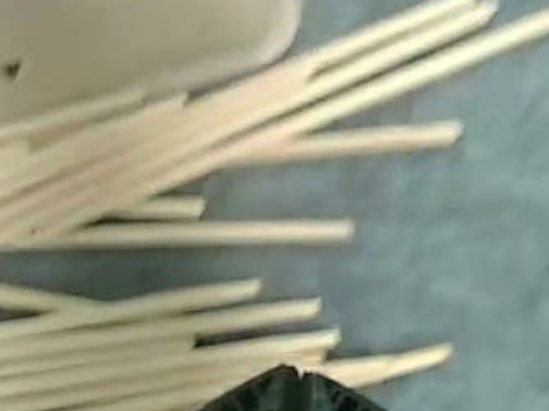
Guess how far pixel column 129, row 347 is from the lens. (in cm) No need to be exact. 23 centimeters
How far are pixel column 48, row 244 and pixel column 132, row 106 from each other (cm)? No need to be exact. 5 centimeters
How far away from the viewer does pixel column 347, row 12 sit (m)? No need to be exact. 0.24 meters
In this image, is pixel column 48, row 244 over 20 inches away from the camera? No
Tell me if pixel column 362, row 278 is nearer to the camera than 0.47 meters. Yes
